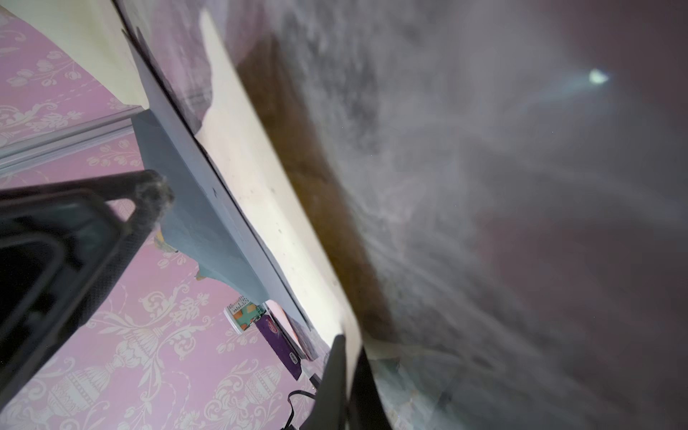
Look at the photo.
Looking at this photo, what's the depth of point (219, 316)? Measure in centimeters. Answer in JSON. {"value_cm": 67.2}
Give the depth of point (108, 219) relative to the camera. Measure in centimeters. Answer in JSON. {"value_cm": 7.1}
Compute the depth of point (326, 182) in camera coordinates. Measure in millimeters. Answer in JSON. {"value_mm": 57}
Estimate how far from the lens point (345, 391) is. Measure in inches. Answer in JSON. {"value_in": 2.6}
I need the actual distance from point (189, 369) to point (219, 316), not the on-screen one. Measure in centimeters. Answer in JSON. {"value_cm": 13.0}
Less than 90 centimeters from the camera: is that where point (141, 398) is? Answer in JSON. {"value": true}
